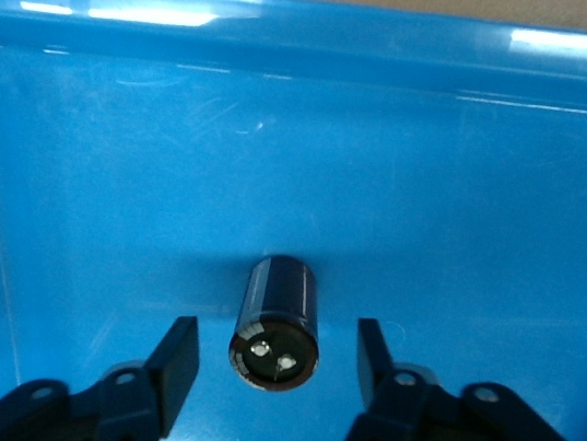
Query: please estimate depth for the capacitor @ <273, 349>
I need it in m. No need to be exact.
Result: about 0.14 m
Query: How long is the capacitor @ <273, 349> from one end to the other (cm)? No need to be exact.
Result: about 5 cm
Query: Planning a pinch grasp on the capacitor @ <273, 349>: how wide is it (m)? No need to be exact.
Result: about 0.03 m
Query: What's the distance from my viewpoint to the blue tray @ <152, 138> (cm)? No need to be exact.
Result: about 16 cm
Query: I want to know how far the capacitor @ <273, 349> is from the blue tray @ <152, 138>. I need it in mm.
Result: about 91 mm
